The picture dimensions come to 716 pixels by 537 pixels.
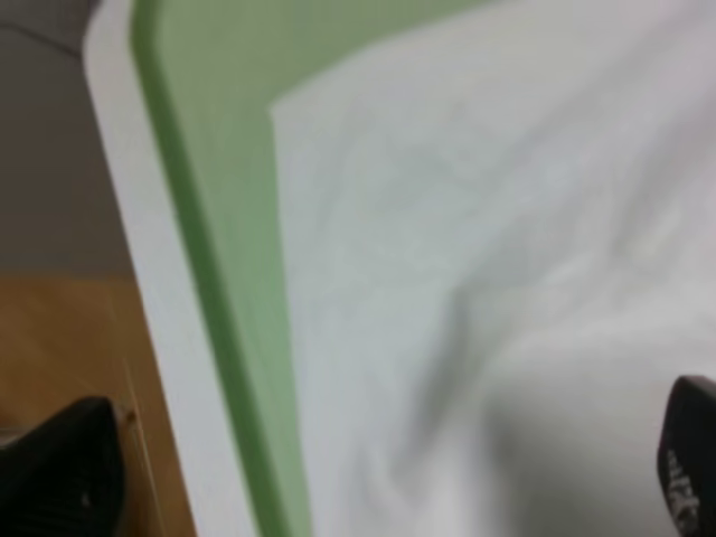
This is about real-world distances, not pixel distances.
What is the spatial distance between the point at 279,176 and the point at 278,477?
11.8 cm

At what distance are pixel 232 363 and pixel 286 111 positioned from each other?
104 mm

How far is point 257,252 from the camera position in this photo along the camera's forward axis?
27.6cm

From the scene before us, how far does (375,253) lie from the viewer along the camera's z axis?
0.831 ft

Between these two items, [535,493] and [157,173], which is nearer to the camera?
[535,493]

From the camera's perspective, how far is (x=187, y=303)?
28.9cm

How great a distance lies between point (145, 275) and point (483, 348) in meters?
0.153

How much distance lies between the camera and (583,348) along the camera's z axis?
220mm

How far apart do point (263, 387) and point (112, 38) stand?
0.583ft

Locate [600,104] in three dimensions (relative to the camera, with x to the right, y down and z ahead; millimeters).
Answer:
(78, -52, 222)

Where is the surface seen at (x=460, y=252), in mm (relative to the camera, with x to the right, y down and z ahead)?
(36, -5, 239)

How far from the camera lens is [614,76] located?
0.723 ft

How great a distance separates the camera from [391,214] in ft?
0.825

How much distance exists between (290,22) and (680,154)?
0.156 meters

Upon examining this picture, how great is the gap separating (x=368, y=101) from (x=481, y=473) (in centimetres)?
14.1

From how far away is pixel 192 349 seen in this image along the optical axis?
11.28 inches

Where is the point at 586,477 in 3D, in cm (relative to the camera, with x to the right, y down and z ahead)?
(7.2, 6.7, 21.7)

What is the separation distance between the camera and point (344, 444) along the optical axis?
9.99 inches

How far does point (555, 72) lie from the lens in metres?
0.229

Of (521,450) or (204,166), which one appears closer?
(521,450)
